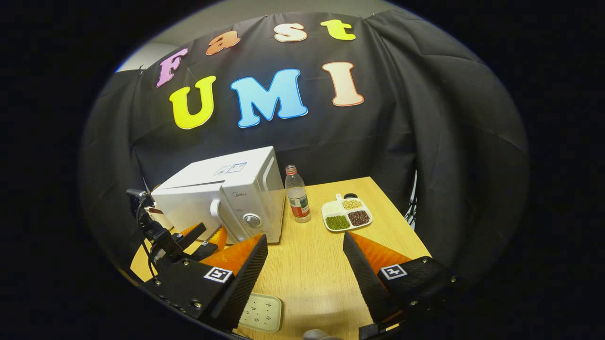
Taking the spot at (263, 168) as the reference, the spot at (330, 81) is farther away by 200 mm.
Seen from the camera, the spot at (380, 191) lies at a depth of 576 mm.
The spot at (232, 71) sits 552 mm from the camera.
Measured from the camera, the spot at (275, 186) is 491 mm away.
